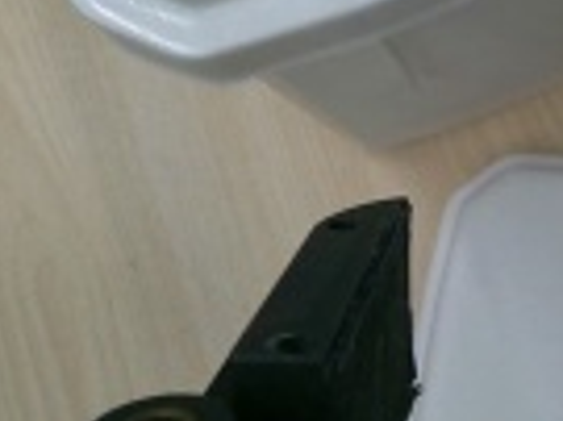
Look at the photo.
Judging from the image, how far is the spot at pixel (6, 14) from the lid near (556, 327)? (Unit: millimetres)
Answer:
approximately 186 millimetres
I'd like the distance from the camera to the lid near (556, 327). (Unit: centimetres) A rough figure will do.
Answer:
approximately 21 centimetres
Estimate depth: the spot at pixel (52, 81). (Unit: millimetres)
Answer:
approximately 286 millimetres
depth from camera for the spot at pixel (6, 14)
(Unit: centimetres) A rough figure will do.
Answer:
approximately 29 centimetres
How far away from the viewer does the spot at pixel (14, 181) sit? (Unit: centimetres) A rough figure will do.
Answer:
approximately 28 centimetres
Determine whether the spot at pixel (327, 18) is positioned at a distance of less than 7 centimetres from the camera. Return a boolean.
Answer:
false
